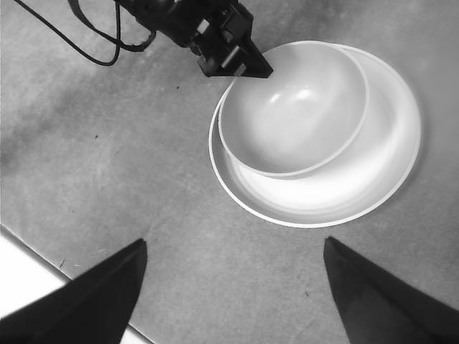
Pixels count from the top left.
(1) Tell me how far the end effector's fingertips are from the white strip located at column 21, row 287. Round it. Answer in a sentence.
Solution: The separation between the fingertips and the white strip located at column 21, row 287 measures 14 in.
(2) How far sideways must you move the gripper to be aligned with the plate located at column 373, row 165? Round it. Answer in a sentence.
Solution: The left/right gap between the gripper fingers and the plate located at column 373, row 165 measures 5 in right.
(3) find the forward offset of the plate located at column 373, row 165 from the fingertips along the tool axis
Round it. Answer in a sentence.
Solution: The remaining forward travel before the fingers are even with the plate located at column 373, row 165 is 7 in.
